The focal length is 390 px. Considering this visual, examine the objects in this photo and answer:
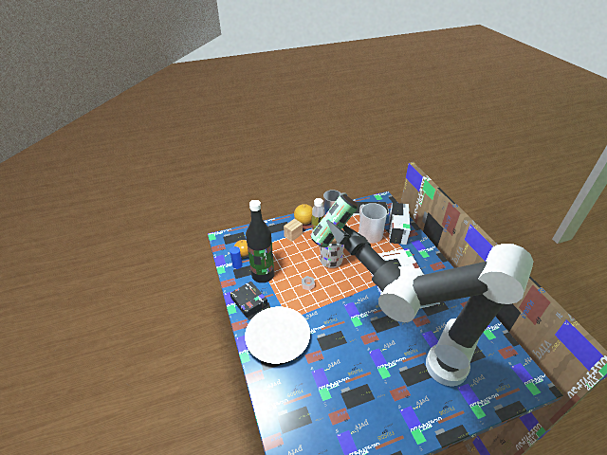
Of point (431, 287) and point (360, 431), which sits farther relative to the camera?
point (360, 431)

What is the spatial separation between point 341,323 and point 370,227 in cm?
36.6

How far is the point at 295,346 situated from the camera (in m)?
1.096

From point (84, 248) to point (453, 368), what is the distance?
240.9 centimetres

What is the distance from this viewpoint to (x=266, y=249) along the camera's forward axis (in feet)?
3.886

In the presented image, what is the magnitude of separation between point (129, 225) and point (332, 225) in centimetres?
221.9

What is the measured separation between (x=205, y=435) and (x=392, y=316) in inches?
50.84

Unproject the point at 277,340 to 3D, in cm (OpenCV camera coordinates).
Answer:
(-7.4, 32.0, 111.5)

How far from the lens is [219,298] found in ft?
7.464

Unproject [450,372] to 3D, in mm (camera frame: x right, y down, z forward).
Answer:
(378, 371, 1011)

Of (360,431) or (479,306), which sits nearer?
(479,306)

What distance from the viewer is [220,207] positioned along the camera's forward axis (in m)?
2.884

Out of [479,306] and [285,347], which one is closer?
[479,306]

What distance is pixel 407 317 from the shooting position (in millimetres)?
823

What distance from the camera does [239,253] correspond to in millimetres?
1284

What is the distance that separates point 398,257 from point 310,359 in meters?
0.477

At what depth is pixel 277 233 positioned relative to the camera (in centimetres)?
144.7

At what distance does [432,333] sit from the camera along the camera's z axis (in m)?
1.135

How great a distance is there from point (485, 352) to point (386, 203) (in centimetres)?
66.8

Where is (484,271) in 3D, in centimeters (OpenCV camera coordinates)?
(34.8, 8.5, 75.9)

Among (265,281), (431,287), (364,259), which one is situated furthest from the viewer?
(265,281)

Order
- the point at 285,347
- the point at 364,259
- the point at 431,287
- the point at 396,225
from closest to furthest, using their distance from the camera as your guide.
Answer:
1. the point at 431,287
2. the point at 364,259
3. the point at 285,347
4. the point at 396,225

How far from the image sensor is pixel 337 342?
1.115m
